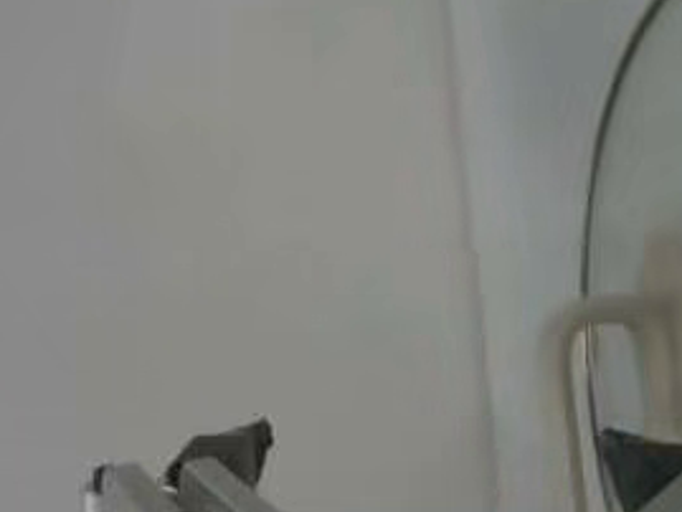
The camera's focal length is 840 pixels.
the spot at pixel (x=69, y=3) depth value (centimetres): 61.4
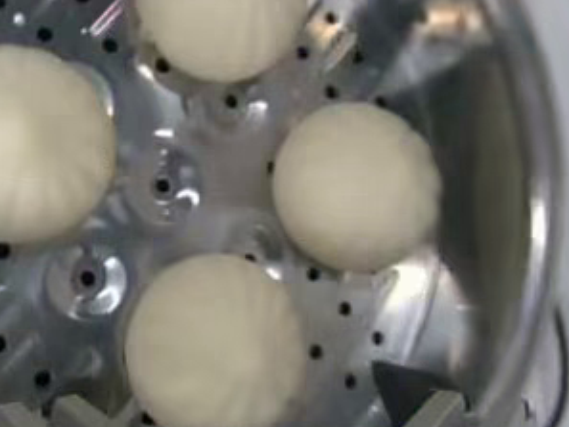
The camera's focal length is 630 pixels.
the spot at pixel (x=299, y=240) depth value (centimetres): 27.2
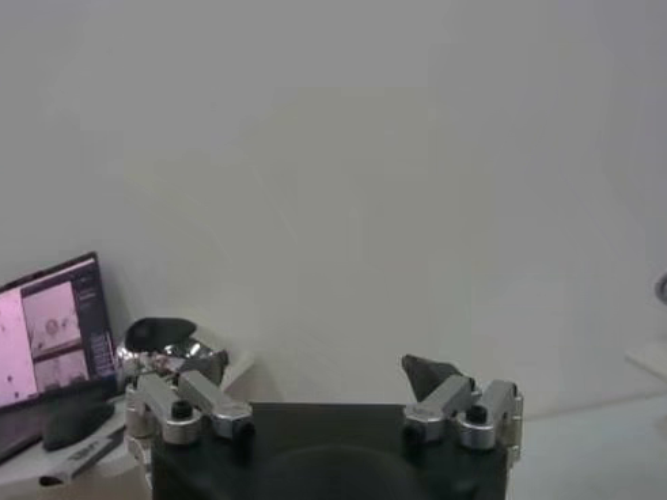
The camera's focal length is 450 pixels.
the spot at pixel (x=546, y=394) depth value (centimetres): 67.3
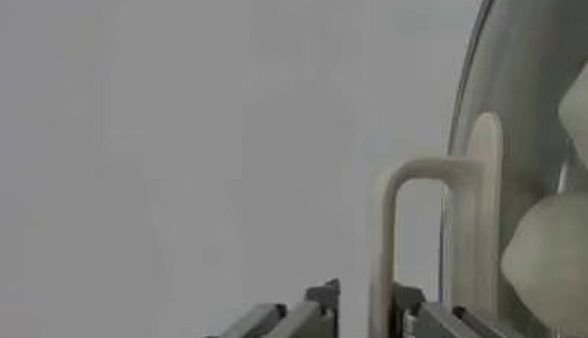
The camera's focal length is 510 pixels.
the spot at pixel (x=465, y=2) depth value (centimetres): 52.0
